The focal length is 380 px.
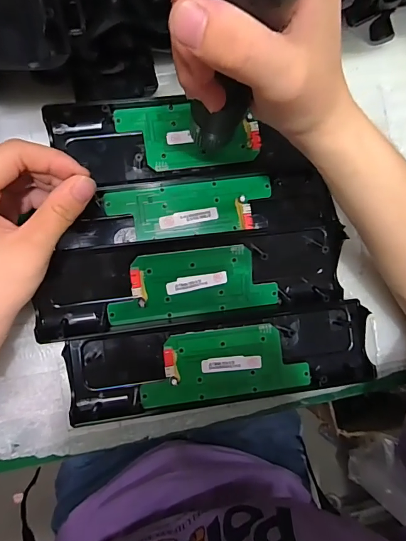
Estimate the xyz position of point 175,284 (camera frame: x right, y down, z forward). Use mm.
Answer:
(-22, 11, 301)

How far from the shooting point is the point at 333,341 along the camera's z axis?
0.331m

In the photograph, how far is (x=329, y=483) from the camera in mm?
1101

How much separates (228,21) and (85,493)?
1.604ft

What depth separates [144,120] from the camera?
0.318 meters

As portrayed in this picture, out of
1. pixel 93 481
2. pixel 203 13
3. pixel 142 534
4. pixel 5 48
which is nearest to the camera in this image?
pixel 203 13

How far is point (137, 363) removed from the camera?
0.308 m

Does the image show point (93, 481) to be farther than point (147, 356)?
Yes

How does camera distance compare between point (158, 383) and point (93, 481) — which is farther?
point (93, 481)

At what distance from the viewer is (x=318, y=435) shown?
1.125m

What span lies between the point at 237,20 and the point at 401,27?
30.4cm

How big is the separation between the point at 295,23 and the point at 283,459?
1.561 ft

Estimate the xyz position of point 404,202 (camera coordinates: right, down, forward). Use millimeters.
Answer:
(123, -42, 236)

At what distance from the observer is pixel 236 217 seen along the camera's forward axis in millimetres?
321

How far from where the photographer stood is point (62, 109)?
29.9 cm

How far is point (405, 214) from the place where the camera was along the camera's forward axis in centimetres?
23.7

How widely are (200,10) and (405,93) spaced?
295 millimetres

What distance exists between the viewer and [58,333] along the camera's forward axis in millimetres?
280

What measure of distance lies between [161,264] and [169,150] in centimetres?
9.9

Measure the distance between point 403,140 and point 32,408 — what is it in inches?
15.70

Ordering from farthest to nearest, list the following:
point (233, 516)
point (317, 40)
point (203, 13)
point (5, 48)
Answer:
point (233, 516) → point (5, 48) → point (317, 40) → point (203, 13)

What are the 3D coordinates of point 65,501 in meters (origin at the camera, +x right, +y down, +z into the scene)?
(-0.166, 0.280, 0.454)
